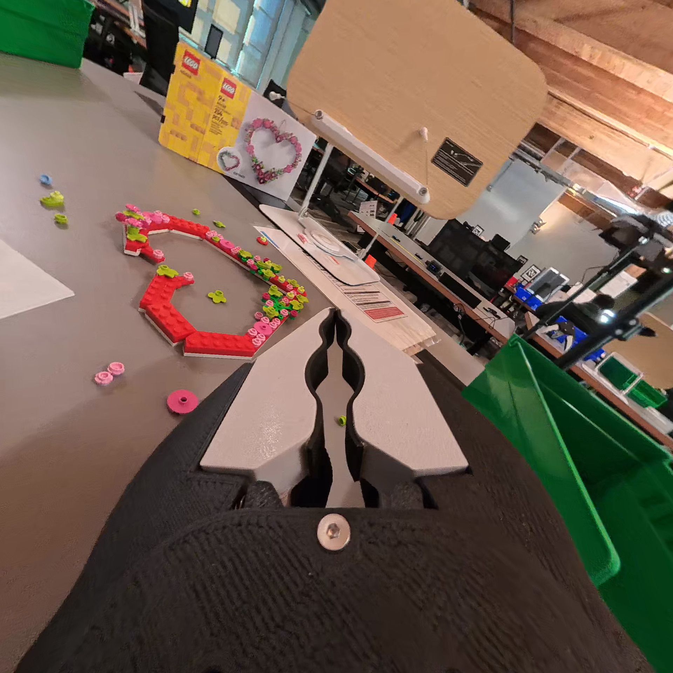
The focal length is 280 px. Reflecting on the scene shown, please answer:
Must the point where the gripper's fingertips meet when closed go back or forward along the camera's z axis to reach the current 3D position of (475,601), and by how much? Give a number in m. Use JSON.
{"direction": "back", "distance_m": 0.111}

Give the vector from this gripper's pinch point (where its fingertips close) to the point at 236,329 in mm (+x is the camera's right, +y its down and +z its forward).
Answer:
(-84, 7, 86)

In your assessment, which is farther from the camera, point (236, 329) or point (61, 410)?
point (236, 329)

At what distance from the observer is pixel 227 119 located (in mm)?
466

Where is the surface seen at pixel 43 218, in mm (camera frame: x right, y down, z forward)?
(-222, -89, 214)

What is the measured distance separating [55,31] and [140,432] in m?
0.696

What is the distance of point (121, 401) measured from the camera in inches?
5.89

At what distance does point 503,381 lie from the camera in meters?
0.284

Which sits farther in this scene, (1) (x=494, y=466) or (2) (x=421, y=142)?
(2) (x=421, y=142)

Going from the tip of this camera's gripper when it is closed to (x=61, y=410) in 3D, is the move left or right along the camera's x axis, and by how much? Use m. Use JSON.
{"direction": "left", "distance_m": 0.129}

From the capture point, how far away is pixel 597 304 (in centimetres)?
313.9

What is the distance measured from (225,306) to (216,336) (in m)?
0.055

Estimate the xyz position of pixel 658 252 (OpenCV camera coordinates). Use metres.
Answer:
(1.298, -0.337, 1.139)

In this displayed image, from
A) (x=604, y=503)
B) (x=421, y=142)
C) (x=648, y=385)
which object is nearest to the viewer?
(x=604, y=503)

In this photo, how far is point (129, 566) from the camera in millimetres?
49

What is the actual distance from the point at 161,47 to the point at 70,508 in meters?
2.905

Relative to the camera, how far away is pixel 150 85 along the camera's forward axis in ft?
6.799

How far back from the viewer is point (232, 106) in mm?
457

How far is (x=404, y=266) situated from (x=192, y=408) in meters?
1.744

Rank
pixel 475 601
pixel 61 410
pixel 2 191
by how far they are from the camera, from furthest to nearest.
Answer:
pixel 2 191
pixel 61 410
pixel 475 601

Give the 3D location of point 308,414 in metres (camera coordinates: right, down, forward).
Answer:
(-0.008, 0.021, 0.078)

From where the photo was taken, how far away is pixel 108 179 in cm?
30.2

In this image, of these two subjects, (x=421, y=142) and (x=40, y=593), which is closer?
(x=40, y=593)

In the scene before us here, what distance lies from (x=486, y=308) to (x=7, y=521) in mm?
1963

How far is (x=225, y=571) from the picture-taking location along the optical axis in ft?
0.149

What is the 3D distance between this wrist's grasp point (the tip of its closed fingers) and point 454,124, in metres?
0.442

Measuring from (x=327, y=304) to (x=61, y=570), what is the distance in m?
0.305
